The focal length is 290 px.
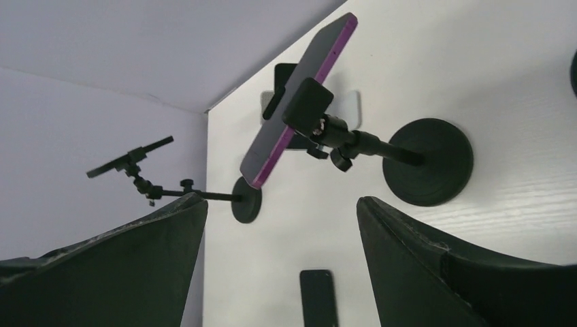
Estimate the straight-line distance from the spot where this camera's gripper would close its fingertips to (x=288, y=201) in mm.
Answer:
428

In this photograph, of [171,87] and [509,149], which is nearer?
[509,149]

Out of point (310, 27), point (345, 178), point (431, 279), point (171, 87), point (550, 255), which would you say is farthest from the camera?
point (171, 87)

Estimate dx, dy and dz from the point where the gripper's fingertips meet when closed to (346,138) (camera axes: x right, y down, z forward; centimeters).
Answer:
(5.7, -3.9, 11.6)

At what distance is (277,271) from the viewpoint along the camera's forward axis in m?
0.570

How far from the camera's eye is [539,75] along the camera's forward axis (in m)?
0.298

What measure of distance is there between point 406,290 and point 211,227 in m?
0.768

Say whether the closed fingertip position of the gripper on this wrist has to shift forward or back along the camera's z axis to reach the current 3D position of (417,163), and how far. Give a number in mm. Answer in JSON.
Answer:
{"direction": "forward", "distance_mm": 208}

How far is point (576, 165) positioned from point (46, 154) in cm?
94.4

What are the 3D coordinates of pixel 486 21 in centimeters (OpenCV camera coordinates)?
(23.8, -16.6, 34.3)

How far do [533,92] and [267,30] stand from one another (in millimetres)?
491

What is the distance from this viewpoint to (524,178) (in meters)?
0.295

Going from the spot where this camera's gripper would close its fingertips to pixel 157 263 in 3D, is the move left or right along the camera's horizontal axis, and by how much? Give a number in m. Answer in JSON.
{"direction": "left", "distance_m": 0.039}

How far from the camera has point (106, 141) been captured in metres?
0.786

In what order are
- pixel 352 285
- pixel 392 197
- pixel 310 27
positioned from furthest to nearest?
pixel 310 27
pixel 352 285
pixel 392 197

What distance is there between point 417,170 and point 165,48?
23.53 inches

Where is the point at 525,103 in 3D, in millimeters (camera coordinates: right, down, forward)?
(250, -61, 303)

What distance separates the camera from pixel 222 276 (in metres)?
0.726

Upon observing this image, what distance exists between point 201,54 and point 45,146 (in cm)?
43.3

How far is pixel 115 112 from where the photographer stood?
81.6 centimetres

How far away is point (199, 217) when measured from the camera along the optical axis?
138mm

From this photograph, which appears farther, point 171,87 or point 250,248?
point 171,87

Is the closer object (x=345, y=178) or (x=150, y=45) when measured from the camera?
(x=345, y=178)

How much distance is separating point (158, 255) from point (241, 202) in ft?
1.937

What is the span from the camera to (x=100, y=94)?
80.0cm

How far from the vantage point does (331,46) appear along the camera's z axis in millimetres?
209

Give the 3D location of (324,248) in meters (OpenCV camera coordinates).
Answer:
(0.063, 0.144, 0.486)
